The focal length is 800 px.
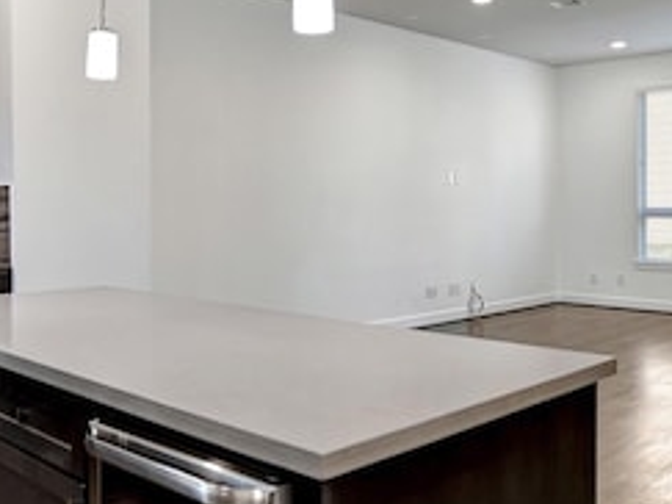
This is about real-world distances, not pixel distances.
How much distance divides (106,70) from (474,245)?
20.6 feet

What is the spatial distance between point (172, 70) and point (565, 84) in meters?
5.91

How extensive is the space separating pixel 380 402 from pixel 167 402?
381mm

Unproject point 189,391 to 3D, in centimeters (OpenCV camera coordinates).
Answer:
(-28, 26, 151)

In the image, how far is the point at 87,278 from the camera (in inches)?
176

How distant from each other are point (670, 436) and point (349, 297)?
3.21 metres

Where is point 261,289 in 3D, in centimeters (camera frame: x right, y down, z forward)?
(-61, 28, 637)

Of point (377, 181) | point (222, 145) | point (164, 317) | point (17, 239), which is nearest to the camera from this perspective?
point (164, 317)

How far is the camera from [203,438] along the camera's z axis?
1.37 m

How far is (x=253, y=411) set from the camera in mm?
1390

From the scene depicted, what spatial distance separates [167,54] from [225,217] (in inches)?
51.4

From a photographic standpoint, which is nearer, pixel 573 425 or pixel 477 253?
pixel 573 425

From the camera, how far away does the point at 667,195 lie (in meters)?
9.25

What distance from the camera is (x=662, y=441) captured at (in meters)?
4.42

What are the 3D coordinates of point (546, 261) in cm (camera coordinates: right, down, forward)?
(251, 9, 990)

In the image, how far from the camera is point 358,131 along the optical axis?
23.7ft

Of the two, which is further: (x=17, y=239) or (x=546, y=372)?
(x=17, y=239)

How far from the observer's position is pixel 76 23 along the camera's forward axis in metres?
4.34

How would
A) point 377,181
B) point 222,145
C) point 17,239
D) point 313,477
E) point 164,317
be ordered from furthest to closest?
point 377,181, point 222,145, point 17,239, point 164,317, point 313,477

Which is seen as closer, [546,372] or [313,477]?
[313,477]

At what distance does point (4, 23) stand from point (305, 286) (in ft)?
11.1

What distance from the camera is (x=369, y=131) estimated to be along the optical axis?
24.1ft

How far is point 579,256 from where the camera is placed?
392 inches
